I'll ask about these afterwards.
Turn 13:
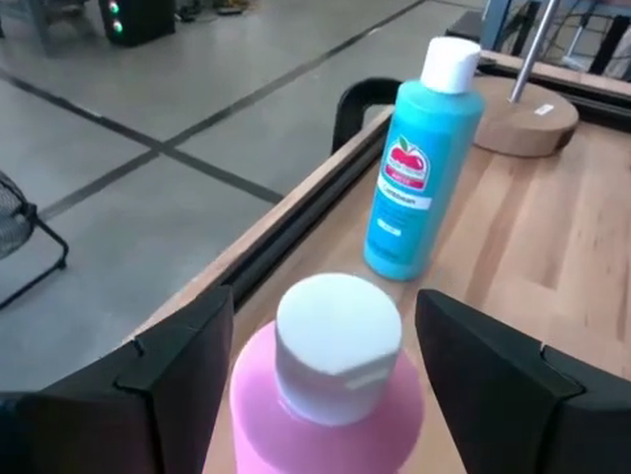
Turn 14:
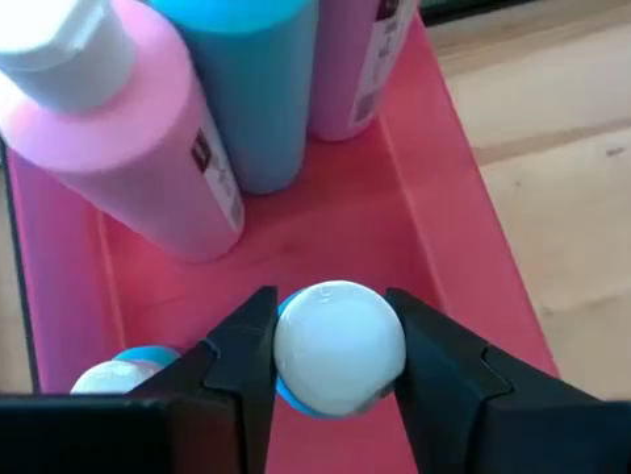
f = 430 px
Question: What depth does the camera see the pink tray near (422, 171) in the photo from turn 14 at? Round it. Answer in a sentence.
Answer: The depth is 0.2 m.

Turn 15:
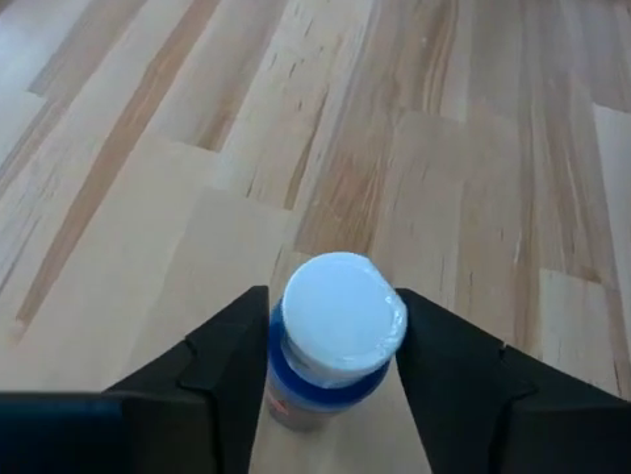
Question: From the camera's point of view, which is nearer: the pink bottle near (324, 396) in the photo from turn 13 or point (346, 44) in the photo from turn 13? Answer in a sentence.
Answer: The pink bottle near (324, 396) in the photo from turn 13 is in front.

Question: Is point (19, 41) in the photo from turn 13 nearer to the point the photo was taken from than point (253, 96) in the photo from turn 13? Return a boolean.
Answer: False

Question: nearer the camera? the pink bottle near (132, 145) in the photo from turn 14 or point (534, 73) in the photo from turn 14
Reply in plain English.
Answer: The pink bottle near (132, 145) in the photo from turn 14, I think.

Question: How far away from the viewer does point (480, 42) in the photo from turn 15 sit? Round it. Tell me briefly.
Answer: Roughly 0.3 m.

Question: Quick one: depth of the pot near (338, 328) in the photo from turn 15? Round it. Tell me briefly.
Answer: Roughly 0.1 m from the viewpoint.

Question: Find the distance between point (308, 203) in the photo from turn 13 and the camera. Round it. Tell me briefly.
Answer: Roughly 0.4 m from the viewpoint.

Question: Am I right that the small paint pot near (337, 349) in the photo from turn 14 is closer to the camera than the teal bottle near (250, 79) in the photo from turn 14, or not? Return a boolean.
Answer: True

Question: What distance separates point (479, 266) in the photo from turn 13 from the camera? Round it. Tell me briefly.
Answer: Depth: 0.3 m.

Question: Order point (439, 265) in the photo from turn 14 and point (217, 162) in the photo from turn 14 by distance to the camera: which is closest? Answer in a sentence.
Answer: The nearer one is point (217, 162) in the photo from turn 14.

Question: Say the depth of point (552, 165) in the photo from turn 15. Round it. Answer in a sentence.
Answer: It's 0.3 m away.

